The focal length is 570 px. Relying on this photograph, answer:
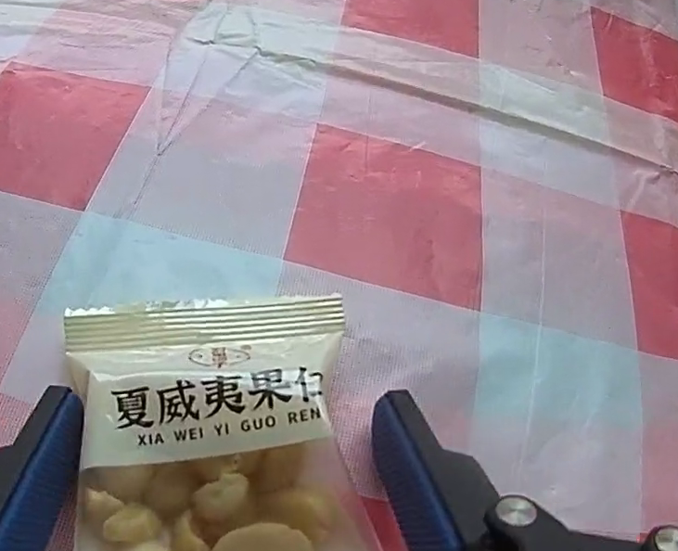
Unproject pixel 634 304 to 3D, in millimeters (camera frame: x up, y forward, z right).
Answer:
(-10, 168, 97)

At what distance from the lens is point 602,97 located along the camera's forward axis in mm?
211

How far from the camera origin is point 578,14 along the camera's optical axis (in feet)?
0.746

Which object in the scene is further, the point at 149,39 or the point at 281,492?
the point at 149,39

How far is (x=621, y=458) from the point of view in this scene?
139mm

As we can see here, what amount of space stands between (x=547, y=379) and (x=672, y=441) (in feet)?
0.161

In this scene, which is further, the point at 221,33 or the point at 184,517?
the point at 221,33

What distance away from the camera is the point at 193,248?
0.146m

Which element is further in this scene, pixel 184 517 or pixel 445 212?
pixel 445 212

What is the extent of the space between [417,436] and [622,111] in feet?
0.582

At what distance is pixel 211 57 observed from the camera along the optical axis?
0.612 feet

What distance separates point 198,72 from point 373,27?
0.073m

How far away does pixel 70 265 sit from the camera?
0.135m

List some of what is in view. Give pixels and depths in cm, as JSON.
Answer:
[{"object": "nut bag", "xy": [212, 501], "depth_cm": 9.9}, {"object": "cloth", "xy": [222, 45], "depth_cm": 19.0}]

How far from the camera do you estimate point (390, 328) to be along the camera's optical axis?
0.479ft

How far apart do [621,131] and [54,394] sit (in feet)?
0.709

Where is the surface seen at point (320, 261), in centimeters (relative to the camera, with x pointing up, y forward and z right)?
(0.4, 15.2, -0.5)

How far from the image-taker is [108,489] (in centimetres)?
9.5
